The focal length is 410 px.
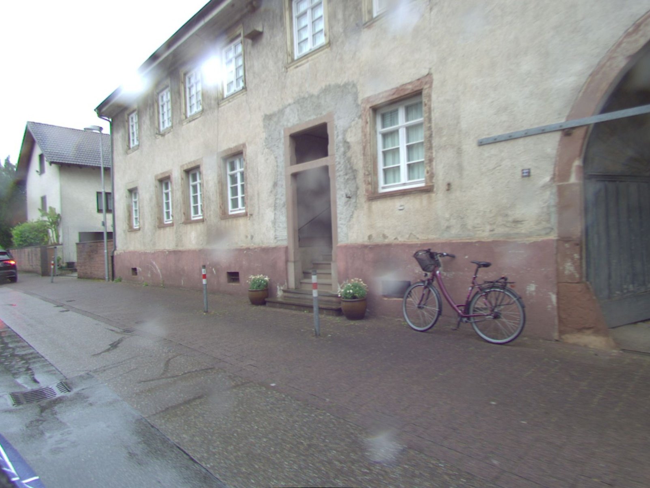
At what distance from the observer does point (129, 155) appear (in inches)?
604

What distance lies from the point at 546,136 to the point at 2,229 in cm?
3551

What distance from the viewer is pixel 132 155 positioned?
49.8 ft

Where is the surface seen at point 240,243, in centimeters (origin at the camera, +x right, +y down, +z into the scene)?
(-208, -1, 988)

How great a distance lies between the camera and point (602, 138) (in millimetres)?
5185

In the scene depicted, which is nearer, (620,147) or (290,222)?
(620,147)

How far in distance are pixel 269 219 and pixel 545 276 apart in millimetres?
5712

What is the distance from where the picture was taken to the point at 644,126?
550 cm

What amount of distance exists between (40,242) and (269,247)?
24.2 metres

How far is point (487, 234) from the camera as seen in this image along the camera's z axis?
18.4 ft

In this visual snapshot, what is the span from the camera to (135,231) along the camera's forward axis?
49.1 feet

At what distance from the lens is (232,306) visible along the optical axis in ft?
29.1

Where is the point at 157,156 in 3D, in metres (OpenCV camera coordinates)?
(-5.63, -2.83, 13.46)

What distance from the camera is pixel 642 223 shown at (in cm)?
540

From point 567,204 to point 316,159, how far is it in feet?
19.1

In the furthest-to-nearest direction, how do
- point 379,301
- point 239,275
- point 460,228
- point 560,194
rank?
point 239,275, point 379,301, point 460,228, point 560,194

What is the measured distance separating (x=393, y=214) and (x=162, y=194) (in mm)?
9535

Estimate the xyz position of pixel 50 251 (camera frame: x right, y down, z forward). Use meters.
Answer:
(-15.66, 0.39, 22.85)

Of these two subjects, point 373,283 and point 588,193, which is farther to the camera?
point 373,283

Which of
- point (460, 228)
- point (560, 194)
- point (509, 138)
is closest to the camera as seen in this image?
point (560, 194)

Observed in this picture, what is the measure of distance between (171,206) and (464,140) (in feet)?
32.3

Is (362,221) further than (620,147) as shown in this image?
Yes

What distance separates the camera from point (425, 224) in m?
6.28
